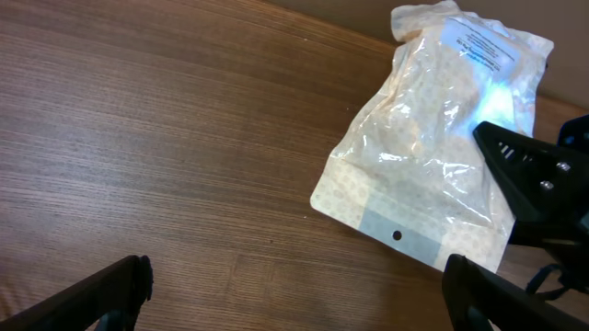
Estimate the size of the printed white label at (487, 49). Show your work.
Real size ≈ 6.6 cm
Edges: (446, 23), (514, 67)
Size in the image = √((514 - 446)² + (67 - 23)²) = 81 px
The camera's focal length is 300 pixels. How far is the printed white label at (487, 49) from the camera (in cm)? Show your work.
Depth = focal length × real size / size in the image = 300 × 6.6 / 81 = 24.4 cm
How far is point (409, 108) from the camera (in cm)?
21.6
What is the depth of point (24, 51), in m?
0.284
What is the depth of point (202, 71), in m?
0.317
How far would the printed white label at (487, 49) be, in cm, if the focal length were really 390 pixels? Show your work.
Depth = focal length × real size / size in the image = 390 × 6.6 / 81 = 31.8 cm
